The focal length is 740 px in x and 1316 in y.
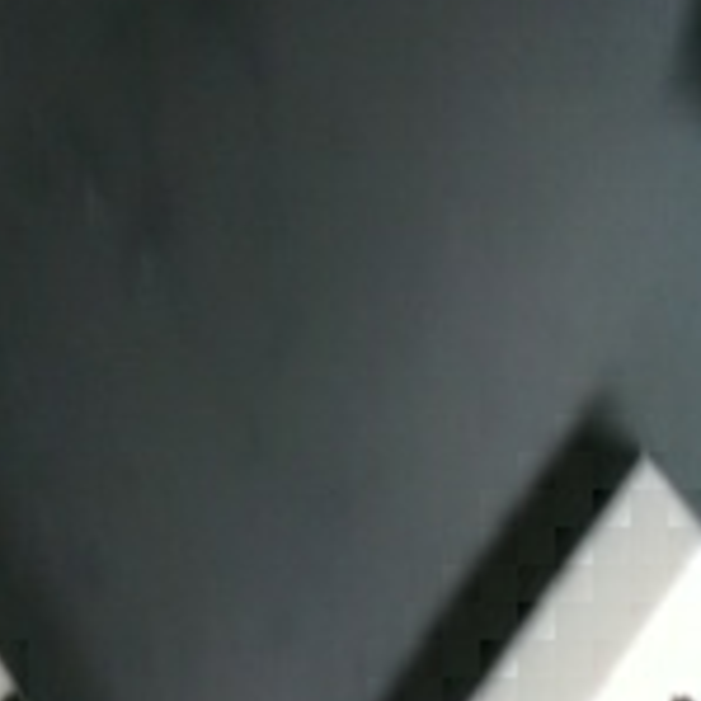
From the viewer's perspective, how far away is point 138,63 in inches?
6.80

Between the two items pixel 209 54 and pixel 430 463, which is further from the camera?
pixel 430 463

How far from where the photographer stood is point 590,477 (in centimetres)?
20.4

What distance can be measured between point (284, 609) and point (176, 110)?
3.04 inches

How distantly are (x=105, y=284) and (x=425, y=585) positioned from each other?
94mm

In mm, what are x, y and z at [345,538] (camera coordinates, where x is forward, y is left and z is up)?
(195, 1, -28)

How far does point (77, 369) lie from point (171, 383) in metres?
0.023

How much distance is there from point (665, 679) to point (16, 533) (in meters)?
0.164

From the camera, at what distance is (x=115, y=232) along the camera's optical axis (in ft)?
0.580

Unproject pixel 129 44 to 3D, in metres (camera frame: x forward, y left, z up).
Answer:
(0.172, 0.052, 0.040)

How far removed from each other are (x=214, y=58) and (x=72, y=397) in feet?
0.190

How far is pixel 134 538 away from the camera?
0.185m

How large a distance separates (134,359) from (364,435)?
5.9cm

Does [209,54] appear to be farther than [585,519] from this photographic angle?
No

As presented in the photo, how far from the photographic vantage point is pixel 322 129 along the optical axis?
0.594ft

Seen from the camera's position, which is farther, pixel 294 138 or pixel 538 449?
pixel 538 449

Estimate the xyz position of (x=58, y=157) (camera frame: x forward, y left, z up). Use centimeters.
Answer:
(17.3, 6.9, 2.6)

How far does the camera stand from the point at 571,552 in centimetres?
20.6

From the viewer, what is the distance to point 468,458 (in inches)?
7.78

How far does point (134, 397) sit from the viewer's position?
181mm

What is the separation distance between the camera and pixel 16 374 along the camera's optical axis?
6.93 inches
